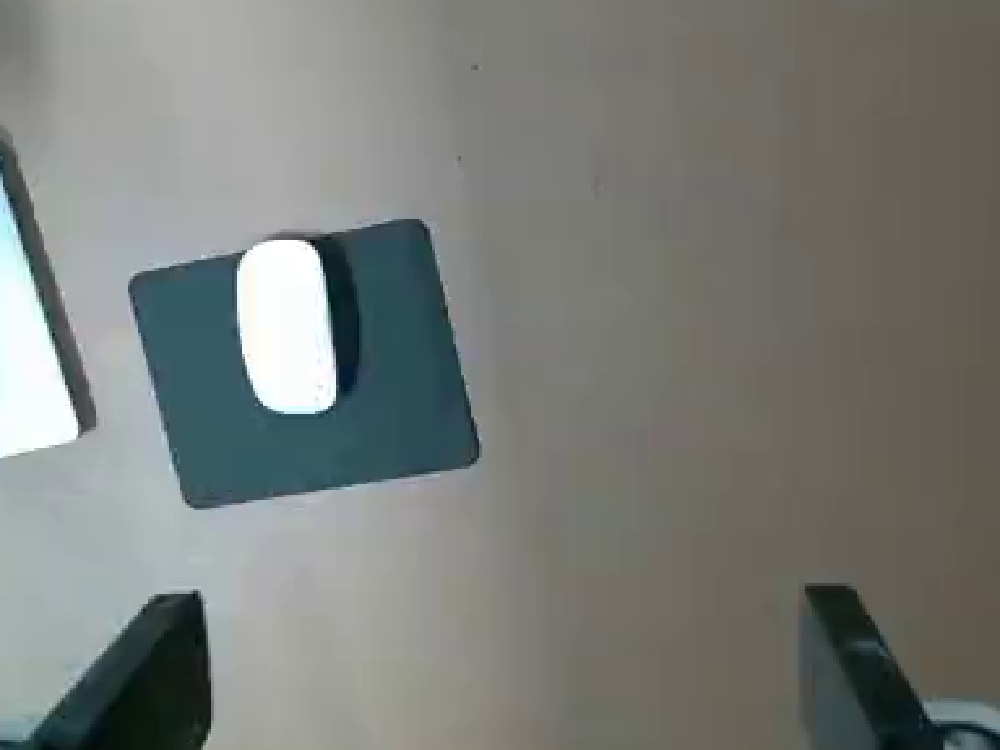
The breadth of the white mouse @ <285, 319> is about 0.058 m.
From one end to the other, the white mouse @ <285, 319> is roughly 0.111 m.
